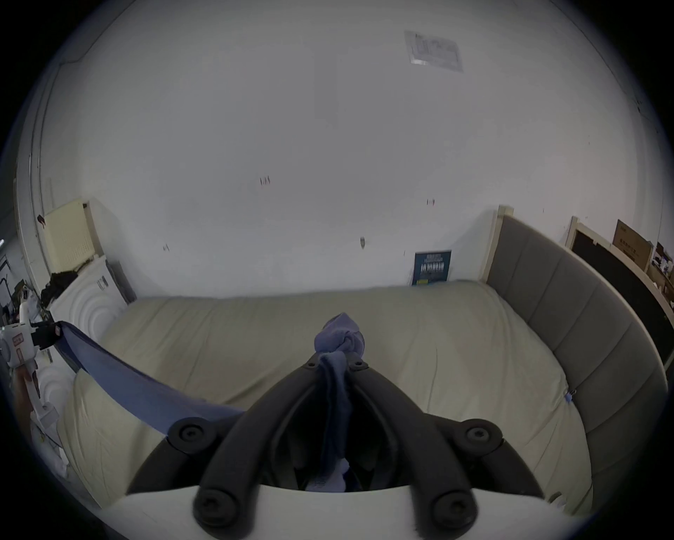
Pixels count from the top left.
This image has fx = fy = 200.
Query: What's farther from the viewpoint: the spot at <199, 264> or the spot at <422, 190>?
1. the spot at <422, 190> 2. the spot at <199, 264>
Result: 2
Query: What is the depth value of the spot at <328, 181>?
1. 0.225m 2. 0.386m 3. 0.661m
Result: 3
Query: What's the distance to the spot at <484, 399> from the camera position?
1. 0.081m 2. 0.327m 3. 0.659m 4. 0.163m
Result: 2
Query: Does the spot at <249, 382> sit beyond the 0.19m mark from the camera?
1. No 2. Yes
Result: 2
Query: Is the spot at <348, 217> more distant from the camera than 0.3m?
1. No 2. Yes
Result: 2
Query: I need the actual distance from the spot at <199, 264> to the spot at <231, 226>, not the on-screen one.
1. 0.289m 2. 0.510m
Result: 1
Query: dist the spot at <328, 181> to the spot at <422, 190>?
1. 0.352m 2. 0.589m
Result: 1
